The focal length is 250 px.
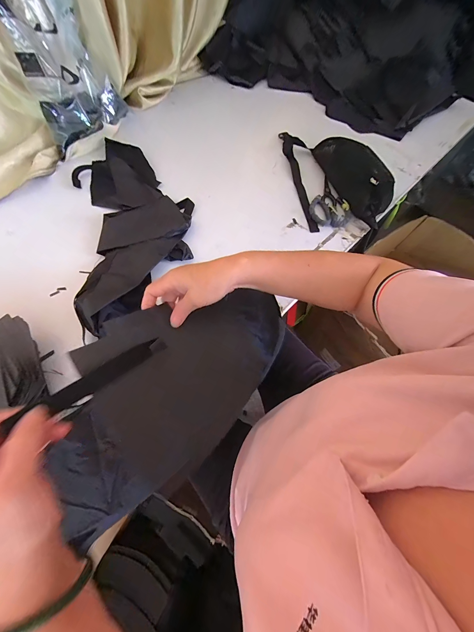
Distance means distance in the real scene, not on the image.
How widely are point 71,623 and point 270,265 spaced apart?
38.9cm

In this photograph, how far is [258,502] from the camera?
268mm

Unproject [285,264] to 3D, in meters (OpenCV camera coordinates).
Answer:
(0.064, -0.068, 0.327)

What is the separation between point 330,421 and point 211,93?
39.35 inches

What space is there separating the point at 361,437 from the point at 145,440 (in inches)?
12.69

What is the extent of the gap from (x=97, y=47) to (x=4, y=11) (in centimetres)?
18.7

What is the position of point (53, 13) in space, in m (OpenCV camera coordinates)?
(-0.421, -0.695, 0.567)

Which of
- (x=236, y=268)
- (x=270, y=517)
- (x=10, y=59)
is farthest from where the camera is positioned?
(x=10, y=59)

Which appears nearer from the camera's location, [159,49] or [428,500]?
[428,500]

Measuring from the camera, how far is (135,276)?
521mm

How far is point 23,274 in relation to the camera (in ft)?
1.807

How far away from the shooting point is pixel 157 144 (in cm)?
81.5

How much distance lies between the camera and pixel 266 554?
0.690 feet

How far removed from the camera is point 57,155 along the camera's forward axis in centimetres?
66.6

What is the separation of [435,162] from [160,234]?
2.855ft

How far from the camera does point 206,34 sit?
796 mm

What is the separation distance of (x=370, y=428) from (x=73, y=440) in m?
0.442

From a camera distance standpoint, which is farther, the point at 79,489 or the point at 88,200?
the point at 88,200

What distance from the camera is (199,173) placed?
85.8 centimetres

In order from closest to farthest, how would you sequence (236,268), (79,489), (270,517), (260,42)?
(270,517) → (236,268) → (79,489) → (260,42)

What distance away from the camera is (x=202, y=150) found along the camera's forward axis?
86.2 centimetres

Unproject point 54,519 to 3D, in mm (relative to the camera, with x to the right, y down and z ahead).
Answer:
(-149, 167, 202)

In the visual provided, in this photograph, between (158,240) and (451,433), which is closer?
(451,433)
